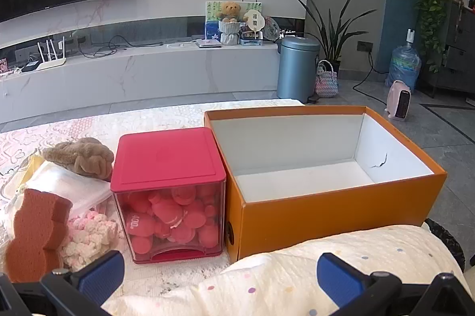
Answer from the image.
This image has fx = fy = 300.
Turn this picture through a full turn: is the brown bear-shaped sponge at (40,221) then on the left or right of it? Left.
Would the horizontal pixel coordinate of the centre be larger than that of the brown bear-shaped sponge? Yes.
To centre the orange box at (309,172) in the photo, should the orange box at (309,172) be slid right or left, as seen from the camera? Left.
